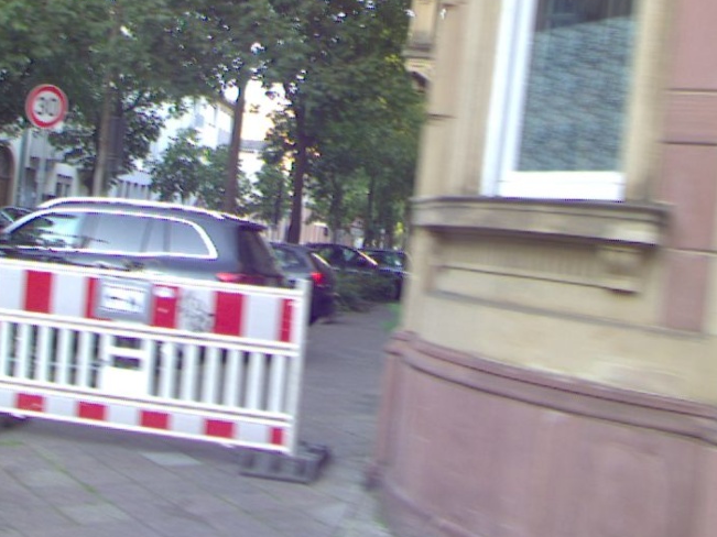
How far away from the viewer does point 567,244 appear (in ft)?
15.7

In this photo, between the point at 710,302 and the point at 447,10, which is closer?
the point at 710,302

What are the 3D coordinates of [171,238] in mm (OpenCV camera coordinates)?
(-2026, -310, 11471)

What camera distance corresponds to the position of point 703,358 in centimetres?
437

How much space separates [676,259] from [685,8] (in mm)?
978

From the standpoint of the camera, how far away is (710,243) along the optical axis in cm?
443

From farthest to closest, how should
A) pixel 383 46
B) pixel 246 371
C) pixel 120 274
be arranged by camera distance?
pixel 383 46
pixel 246 371
pixel 120 274

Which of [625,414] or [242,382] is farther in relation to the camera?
[242,382]

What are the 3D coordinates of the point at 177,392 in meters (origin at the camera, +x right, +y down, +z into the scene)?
(-1.51, 0.99, 8.94)

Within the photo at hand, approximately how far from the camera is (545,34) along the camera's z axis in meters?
5.70

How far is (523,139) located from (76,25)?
12.4 m

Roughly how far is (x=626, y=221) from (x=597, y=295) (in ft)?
1.21

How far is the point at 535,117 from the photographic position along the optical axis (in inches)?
226

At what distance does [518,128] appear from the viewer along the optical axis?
563 cm

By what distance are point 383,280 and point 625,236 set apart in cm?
2775

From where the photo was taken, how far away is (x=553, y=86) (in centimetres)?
576

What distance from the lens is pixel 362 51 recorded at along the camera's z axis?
2609cm

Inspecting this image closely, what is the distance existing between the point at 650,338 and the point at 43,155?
148 ft

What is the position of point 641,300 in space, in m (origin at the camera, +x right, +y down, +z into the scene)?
(1.13, 0.12, 4.55)

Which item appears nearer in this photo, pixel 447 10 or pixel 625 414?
pixel 625 414

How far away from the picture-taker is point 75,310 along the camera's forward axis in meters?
6.42

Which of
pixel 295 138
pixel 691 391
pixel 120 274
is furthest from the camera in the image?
pixel 295 138

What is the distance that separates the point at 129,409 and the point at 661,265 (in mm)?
3288
